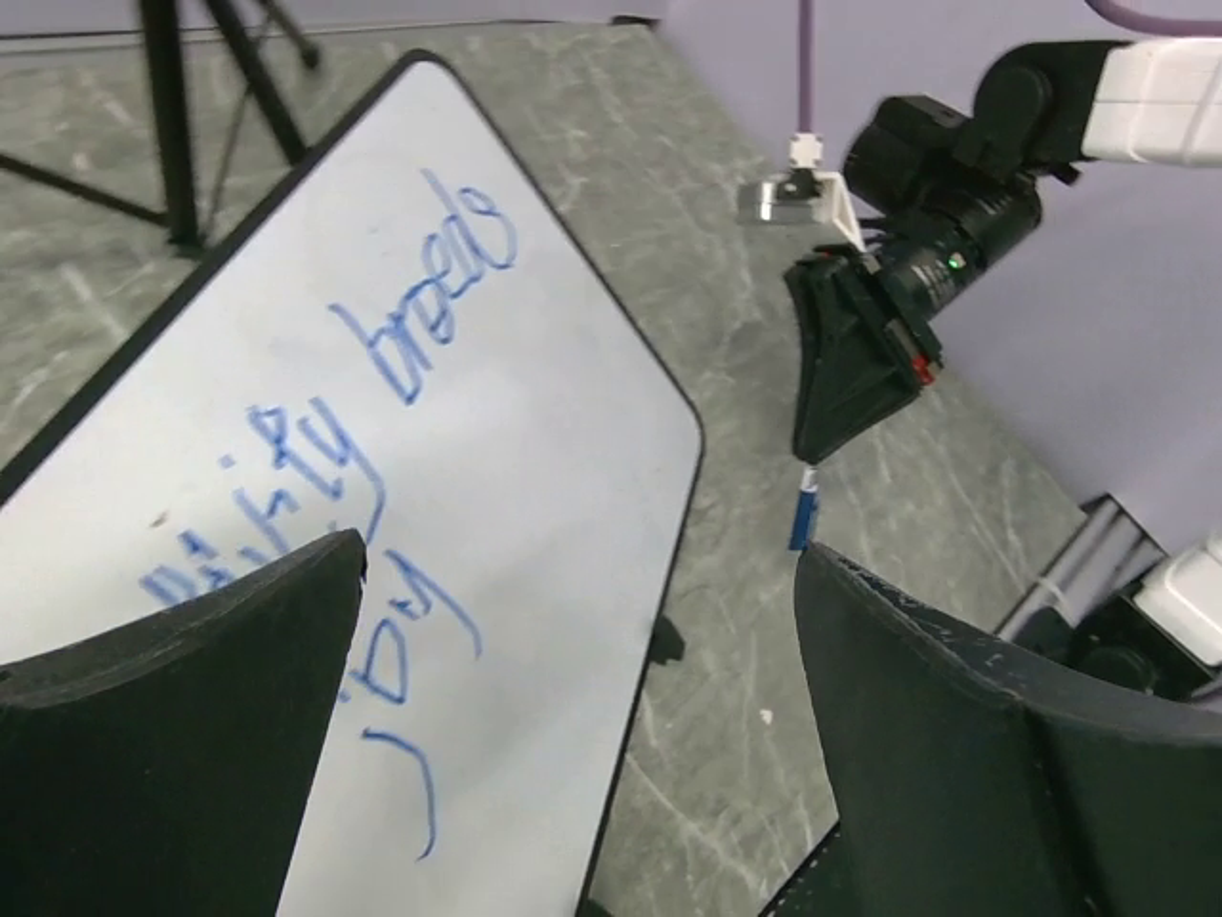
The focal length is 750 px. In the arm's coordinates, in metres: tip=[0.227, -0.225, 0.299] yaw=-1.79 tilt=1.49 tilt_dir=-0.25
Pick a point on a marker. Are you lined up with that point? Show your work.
Marker: at (808, 495)
Spot straight below the gripper: (416, 759)
Error right in the picture ≈ 0.244 m
Error up in the picture ≈ 0.206 m
Picture right, in the arm's axes = (cos(yaw), sin(yaw)) = (cos(-1.79), sin(-1.79)) = (-0.217, -0.976)
Picture up, in the arm's axes = (-sin(yaw), cos(yaw)) = (0.976, -0.217)
Move = error right · picture right + error up · picture up = 0.244 · (-0.217, -0.976) + 0.206 · (0.976, -0.217) = (0.148, -0.283) m
New position = tip + move = (0.227, -0.225) + (0.148, -0.283) = (0.375, -0.508) m
Length of the move = √(0.148² + (-0.283)²) = 0.319 m
Lined up (within 0.02 m)? 0.319 ≥ 0.02, so no
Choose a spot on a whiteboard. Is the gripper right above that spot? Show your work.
Whiteboard: at (401, 362)
Spot straight below the gripper: (416, 759)
Error right in the picture ≈ -0.039 m
Error up in the picture ≈ 0.138 m
Picture right, in the arm's axes = (cos(yaw), sin(yaw)) = (cos(-1.79), sin(-1.79)) = (-0.217, -0.976)
Picture up, in the arm's axes = (-sin(yaw), cos(yaw)) = (0.976, -0.217)
Move = error right · picture right + error up · picture up = -0.039 · (-0.217, -0.976) + 0.138 · (0.976, -0.217) = (0.143, 0.008) m
New position = tip + move = (0.227, -0.225) + (0.143, 0.008) = (0.370, -0.217) m
Length of the move = √(0.143² + 0.008²) = 0.143 m
Lined up (within 0.02 m)? 0.143 ≥ 0.02, so no
